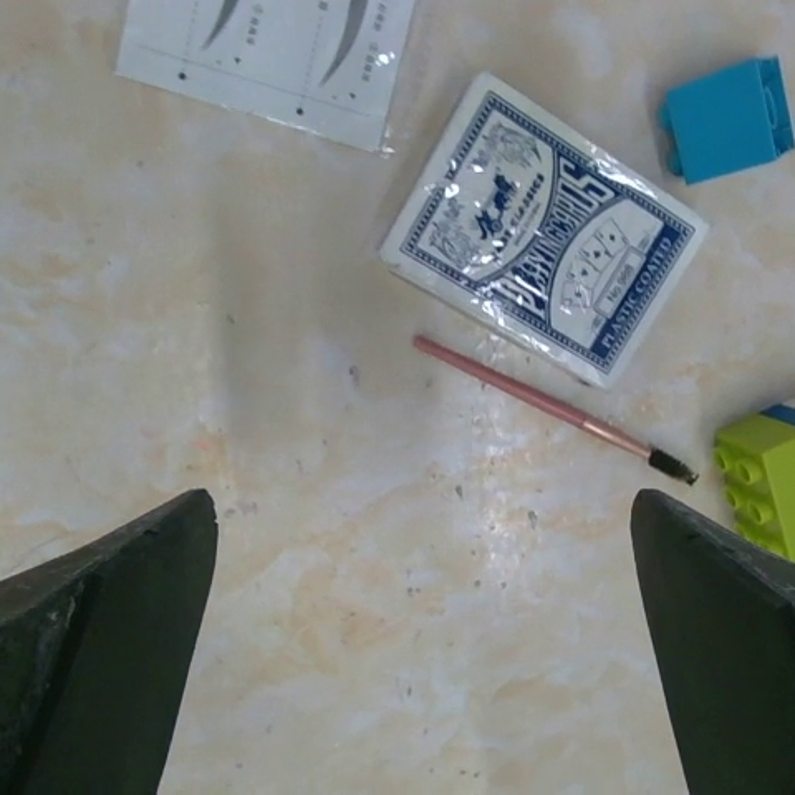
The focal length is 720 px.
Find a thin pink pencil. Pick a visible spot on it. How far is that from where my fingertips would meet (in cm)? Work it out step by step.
Where the fingertips would meet: pixel (423, 501), depth ≈ 14.9 cm
Thin pink pencil: pixel (552, 409), depth ≈ 25.3 cm
Forward = object depth − fingertip depth = 25.3 − 14.9 = 10.4 cm
Right of the fingertips ≈ 4.3 cm
Down from the fingertips ≈ -1.8 cm
Straight-line distance = √(forward² + right² + down²) = √(10.4² + 4.3² + (-1.8)²) = 11.4 cm
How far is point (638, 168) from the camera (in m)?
0.25
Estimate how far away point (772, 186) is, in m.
0.26
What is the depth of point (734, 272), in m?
0.26
